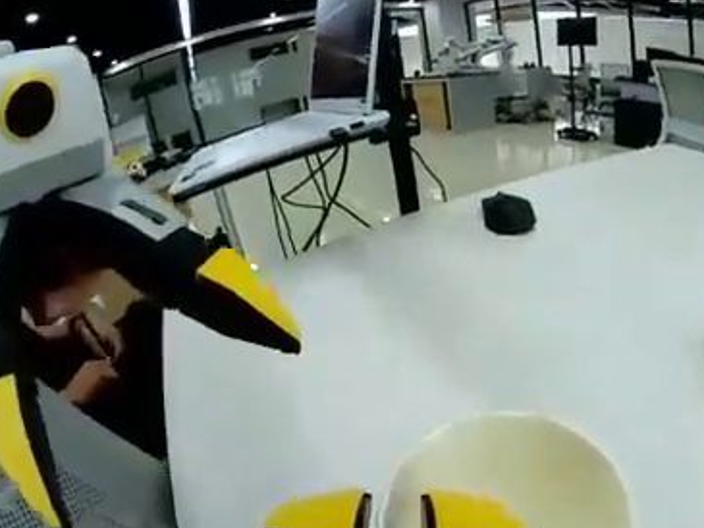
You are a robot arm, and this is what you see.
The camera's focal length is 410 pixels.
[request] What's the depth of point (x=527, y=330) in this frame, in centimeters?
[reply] 31 cm
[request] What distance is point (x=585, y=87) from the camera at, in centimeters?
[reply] 390 cm
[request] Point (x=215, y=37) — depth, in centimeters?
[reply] 497 cm
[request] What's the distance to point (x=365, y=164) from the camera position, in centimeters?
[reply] 391 cm
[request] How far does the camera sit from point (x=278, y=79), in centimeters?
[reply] 515 cm
